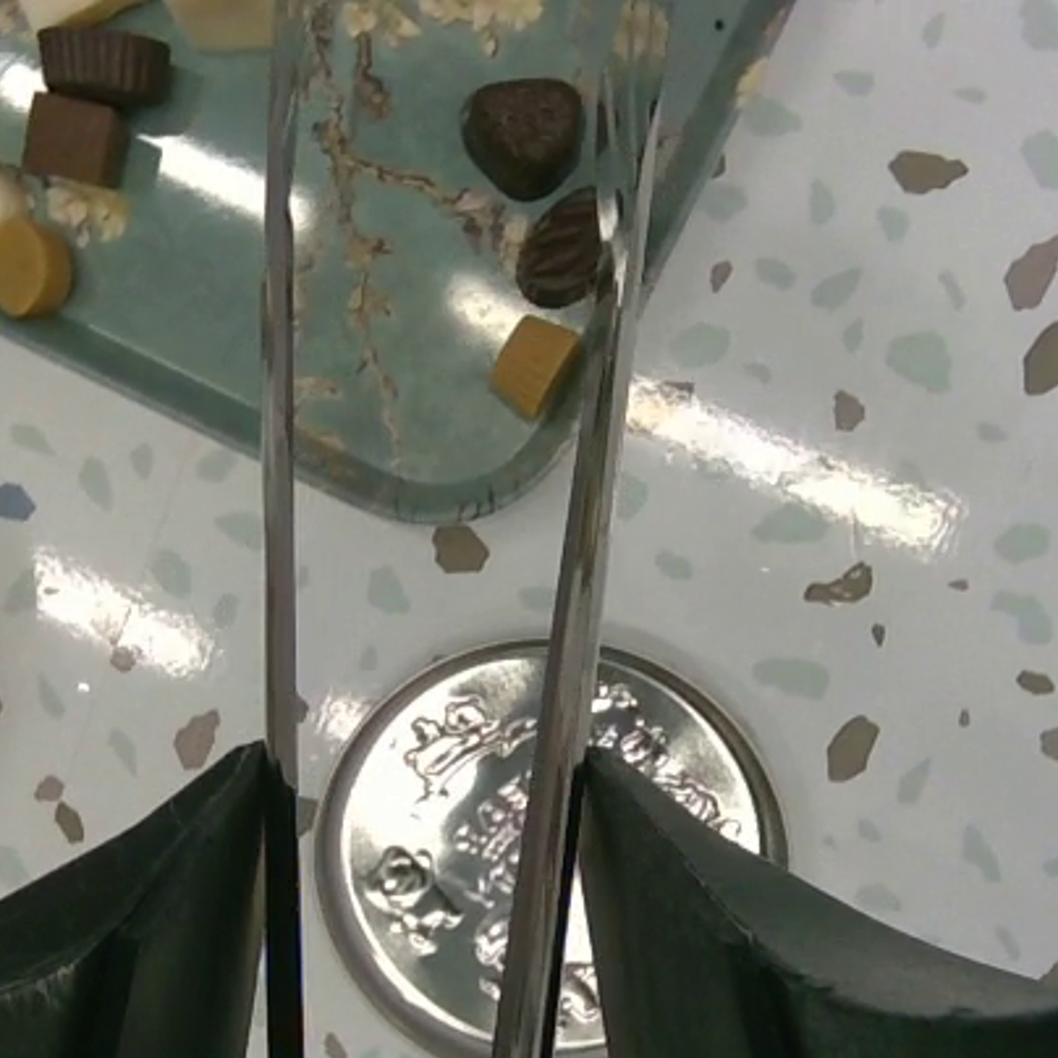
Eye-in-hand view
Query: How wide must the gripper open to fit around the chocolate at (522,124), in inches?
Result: Roughly 1.2 inches.
